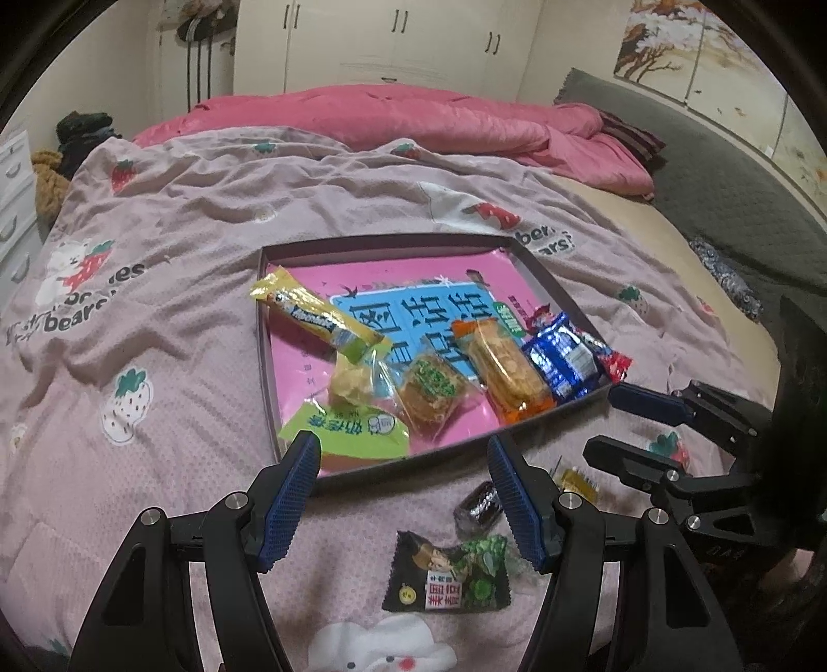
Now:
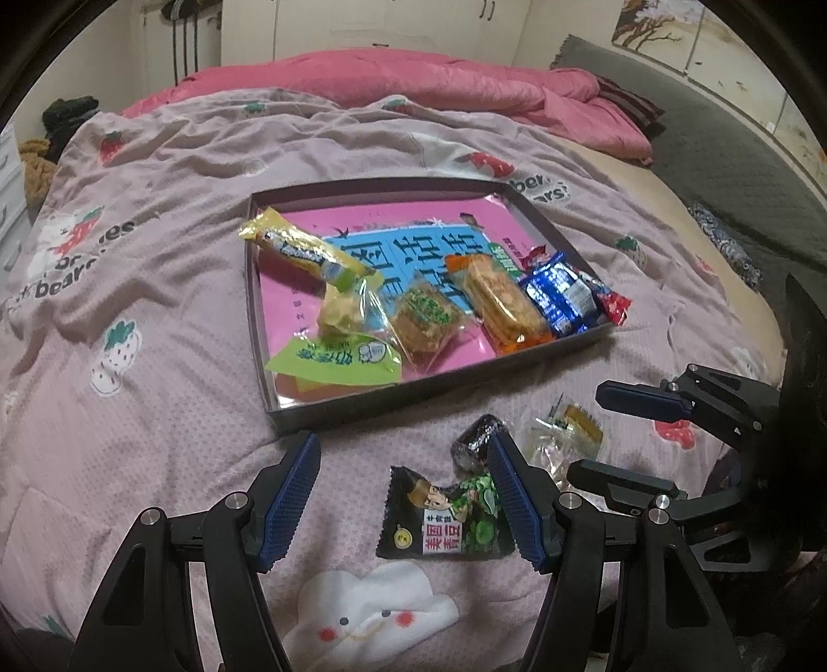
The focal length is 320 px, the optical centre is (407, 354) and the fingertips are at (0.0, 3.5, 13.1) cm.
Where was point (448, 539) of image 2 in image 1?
[449, 596]
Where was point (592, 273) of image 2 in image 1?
[594, 333]
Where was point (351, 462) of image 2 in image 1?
[360, 525]
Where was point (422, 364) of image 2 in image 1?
[428, 434]
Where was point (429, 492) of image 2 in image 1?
[433, 555]
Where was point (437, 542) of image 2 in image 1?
[439, 599]
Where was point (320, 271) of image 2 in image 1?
[330, 337]
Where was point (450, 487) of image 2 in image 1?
[452, 548]
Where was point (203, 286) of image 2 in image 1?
[214, 342]
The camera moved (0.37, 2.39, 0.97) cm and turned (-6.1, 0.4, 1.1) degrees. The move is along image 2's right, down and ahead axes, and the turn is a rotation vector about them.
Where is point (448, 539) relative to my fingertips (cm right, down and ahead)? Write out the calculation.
Same point in image 1: (449, 596)
Lens distortion: too large to triangulate
Estimated depth ≈ 14.3 cm
Right of the camera ≈ 2.1 cm
Down from the camera ≈ 9.5 cm
From the fingertips = (right, down, depth) - fingertips = (2.1, 9.5, 14.3) - (0.0, 3.5, 13.1) = (2.1, 6.0, 1.2) cm
Between the fingers? no
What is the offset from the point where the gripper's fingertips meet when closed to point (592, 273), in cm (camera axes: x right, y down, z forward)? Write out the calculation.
Same point in image 1: (594, 333)
Lens distortion: too large to triangulate
Estimated depth ≈ 27.5 cm
Right of the camera ≈ 18.6 cm
Down from the camera ≈ -8.1 cm
From the fingertips = (right, down, depth) - fingertips = (18.6, -8.1, 27.5) - (0.0, 3.5, 13.1) = (18.6, -11.6, 14.4) cm
Between the fingers? no
